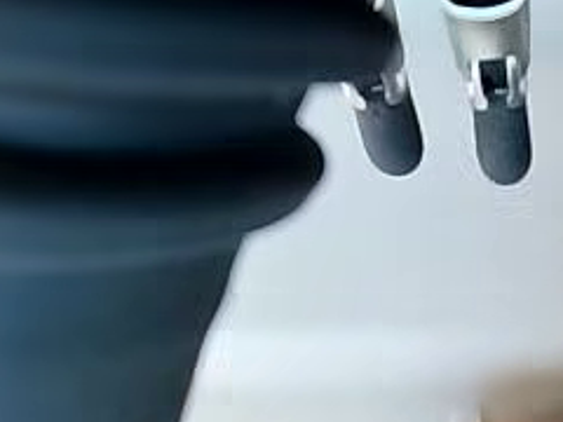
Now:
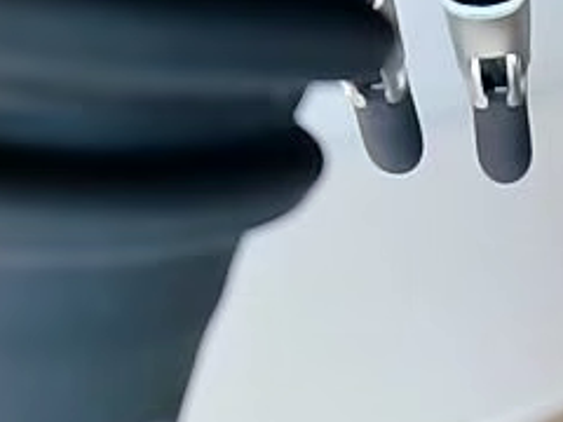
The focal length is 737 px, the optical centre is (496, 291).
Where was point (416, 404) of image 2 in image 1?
[363, 297]
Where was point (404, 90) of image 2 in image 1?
on the gripper
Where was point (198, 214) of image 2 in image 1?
on the gripper
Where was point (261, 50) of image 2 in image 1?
on the gripper
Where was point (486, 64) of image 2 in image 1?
on the gripper
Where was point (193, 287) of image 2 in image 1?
on the gripper
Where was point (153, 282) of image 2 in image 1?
on the gripper
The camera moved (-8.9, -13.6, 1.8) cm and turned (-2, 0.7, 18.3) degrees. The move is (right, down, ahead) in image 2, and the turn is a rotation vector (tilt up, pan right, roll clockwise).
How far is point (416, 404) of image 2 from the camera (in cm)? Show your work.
Match in image 1: (363, 297)
Lens distortion: small
Without the rotation = (363, 297) rotated by (2, -0.7, -18.3) degrees = (358, 315)
Disparity in y = 315 − 404 = -89 px
Pixels from centre = 315 − 291 = 24 px
Depth = (focal length × move down − pixels from centre × move ahead) ÷ disparity = (737 × (-13.6) − 24 × 1.8) ÷ (-89) = (-10023.2 − 43.2) ÷ (-89) = -10066.4 ÷ (-89) = 113.1 cm
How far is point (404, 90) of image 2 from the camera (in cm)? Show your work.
Match in image 1: it moves with the camera, so can't triangulate
Depth by eye ≈ 15.3 cm
